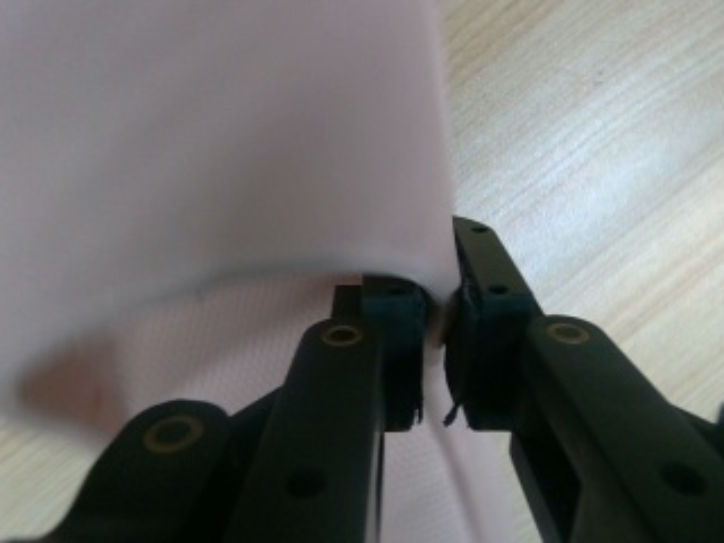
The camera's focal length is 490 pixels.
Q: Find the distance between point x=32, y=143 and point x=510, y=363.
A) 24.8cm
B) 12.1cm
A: B
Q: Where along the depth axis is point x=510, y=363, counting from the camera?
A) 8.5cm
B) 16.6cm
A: A
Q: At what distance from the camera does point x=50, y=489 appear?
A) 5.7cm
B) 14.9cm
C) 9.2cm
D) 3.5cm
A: B
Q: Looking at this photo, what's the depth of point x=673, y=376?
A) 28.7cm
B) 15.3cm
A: B
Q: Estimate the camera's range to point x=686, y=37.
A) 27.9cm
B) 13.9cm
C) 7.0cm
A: B
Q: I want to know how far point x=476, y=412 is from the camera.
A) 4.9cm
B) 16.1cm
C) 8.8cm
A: C
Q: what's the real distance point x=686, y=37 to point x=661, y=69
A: 1.2cm.
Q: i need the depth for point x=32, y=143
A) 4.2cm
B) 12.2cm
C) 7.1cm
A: B
